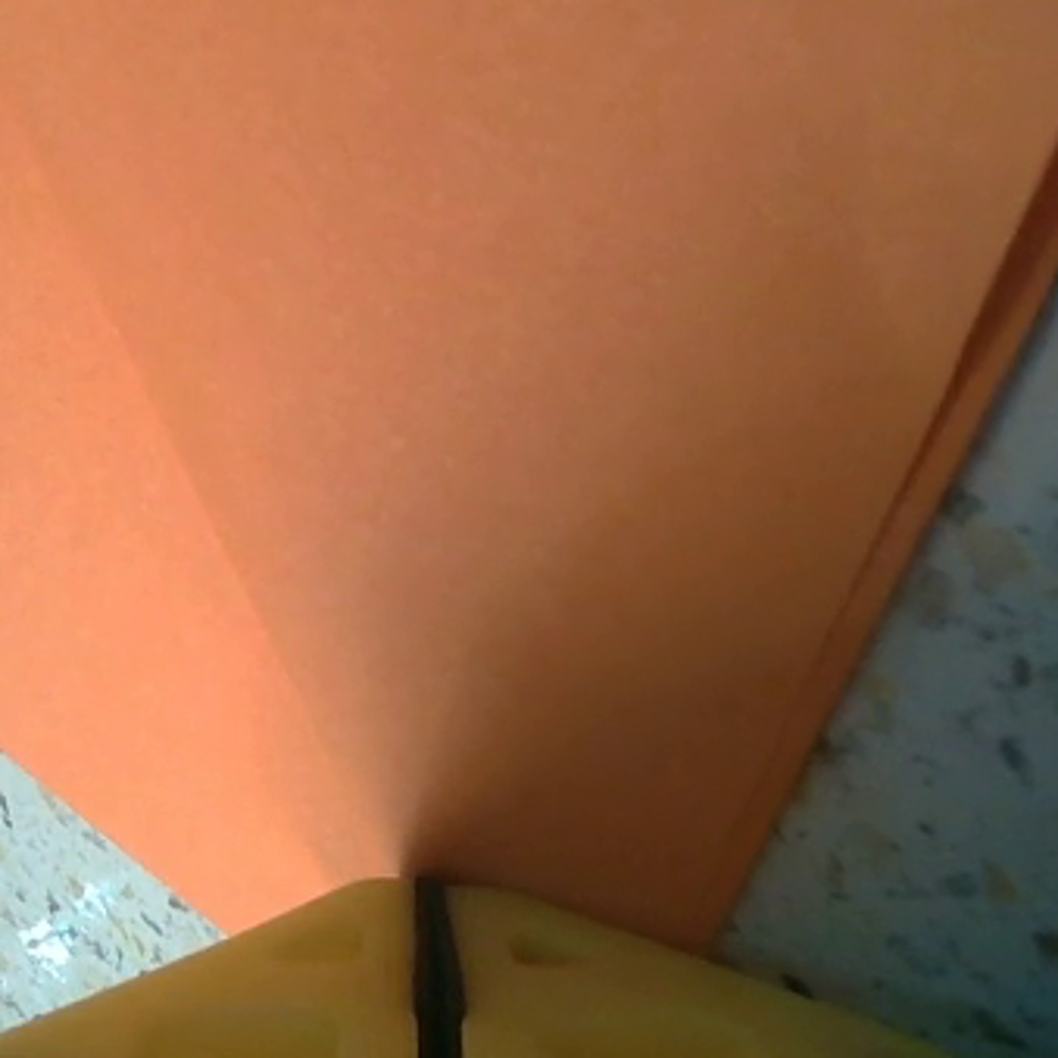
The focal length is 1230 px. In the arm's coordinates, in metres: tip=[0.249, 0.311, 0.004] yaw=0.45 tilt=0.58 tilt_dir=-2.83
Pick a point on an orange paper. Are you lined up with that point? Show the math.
Orange paper: pixel (457, 204)
Spot straight below the gripper: (440, 943)
Offset right in the image ≈ 0.002 m
Offset up in the image ≈ 0.055 m
Image right, in the arm's axes = (cos(yaw), sin(yaw)) = (cos(0.45), sin(0.45)) = (0.900, 0.435)
Image up, in the arm's axes = (-sin(yaw), cos(yaw)) = (-0.435, 0.900)
Move = offset right · image right + offset up · image up = 0.002 · (0.900, 0.435) + 0.055 · (-0.435, 0.900) = (-0.022, 0.050) m
New position = tip + move = (0.249, 0.311) + (-0.022, 0.050) = (0.227, 0.361) m
Distance to move = √((-0.022)² + 0.050²) = 0.055 m
Lined up (within 0.02 m)? 0.055 ≥ 0.02, so no
